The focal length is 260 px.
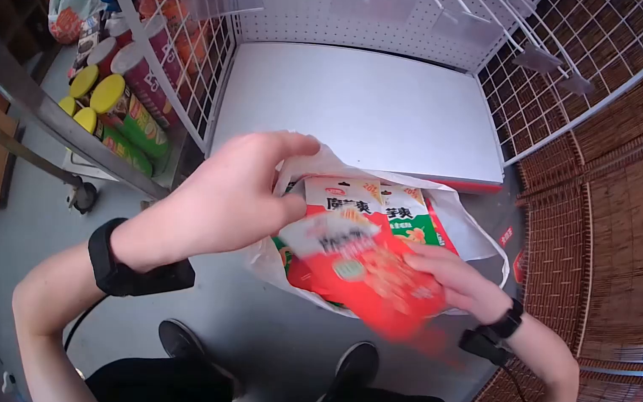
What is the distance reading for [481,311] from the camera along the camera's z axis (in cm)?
27.5

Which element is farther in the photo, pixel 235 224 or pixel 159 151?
pixel 159 151

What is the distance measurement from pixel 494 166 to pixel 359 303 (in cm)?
53.0

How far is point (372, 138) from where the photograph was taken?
1.760 ft

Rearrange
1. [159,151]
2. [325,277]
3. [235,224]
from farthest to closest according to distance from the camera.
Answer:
[159,151] > [325,277] > [235,224]

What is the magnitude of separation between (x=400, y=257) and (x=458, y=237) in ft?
0.719

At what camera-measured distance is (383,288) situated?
27.6cm

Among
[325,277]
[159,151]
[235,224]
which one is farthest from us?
[159,151]

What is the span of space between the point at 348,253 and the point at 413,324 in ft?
0.417

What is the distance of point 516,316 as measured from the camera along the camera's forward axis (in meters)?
0.248

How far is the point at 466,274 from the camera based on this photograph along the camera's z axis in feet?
0.962

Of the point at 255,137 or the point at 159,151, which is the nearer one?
the point at 255,137

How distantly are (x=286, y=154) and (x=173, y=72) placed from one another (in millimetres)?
413

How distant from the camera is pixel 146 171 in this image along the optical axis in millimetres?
418

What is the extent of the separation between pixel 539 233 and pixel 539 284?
0.159 metres

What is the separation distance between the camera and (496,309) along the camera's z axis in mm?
267

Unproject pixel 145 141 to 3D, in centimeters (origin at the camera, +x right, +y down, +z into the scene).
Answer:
(-33.9, -11.0, 40.6)

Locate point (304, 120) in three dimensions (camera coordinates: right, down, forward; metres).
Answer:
(-0.037, -0.169, 0.527)

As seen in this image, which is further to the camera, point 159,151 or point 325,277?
point 159,151

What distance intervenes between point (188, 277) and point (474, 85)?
846 millimetres

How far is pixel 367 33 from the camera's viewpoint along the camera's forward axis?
1.806ft

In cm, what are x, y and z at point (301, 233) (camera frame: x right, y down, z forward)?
(-3.0, 4.7, 37.4)

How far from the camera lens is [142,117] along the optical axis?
1.163 ft
